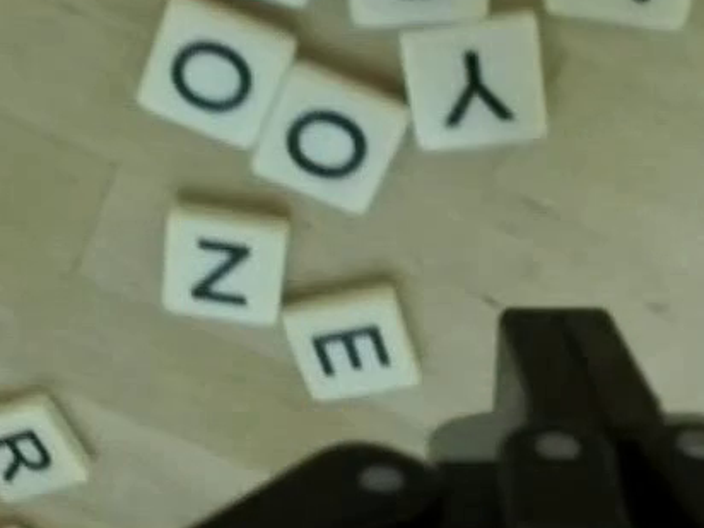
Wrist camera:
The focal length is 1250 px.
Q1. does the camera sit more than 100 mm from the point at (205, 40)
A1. yes

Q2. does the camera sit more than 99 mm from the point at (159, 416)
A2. yes

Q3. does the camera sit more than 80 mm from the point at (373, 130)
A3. yes

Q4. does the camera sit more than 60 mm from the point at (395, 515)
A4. yes

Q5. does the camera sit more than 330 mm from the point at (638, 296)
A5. no

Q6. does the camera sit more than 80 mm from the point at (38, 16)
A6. yes

